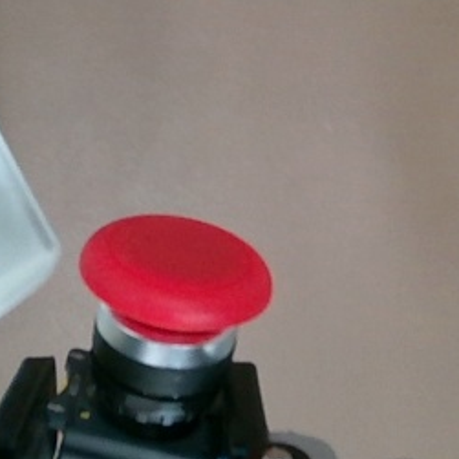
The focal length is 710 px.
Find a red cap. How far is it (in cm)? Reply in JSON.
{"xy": [178, 280], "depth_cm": 13.4}
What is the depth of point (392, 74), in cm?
46.2
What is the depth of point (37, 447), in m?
0.141
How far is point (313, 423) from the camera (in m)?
0.457
